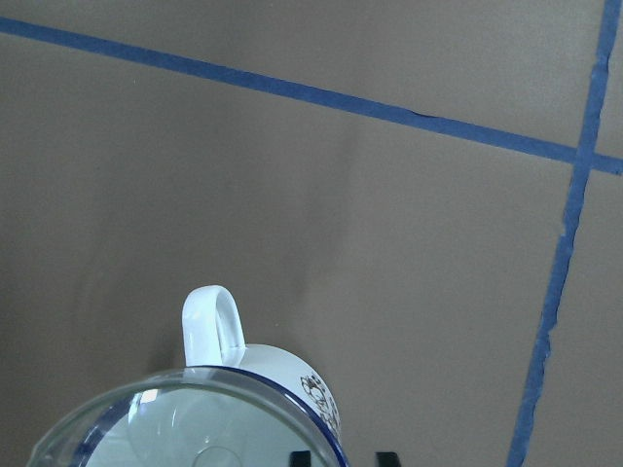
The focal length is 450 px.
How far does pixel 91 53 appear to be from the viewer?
284 mm

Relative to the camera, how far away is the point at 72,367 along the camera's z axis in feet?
0.886

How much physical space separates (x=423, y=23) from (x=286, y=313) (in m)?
0.193

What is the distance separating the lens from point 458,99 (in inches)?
10.59

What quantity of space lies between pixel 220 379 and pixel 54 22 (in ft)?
0.856

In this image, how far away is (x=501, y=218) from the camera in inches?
10.34

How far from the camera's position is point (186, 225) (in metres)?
0.273

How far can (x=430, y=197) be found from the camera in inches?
10.45

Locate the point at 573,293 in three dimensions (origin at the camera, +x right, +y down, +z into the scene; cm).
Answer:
(15.0, 3.3, 25.8)

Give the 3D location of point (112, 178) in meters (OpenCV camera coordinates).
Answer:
(-0.122, -0.035, 0.277)

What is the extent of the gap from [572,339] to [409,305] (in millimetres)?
94

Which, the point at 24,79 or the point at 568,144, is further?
the point at 24,79

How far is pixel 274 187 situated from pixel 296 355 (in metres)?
0.100

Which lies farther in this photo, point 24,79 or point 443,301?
point 24,79

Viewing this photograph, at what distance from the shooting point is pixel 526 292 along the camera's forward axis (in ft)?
0.850

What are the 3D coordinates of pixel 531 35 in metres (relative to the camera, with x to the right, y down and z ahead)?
(0.132, -0.120, 0.270)

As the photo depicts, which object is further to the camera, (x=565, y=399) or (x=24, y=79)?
(x=24, y=79)

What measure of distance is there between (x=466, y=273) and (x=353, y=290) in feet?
0.216

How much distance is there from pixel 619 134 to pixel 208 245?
0.250m

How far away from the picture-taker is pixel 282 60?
27.7 cm

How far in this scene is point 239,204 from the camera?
0.272 m
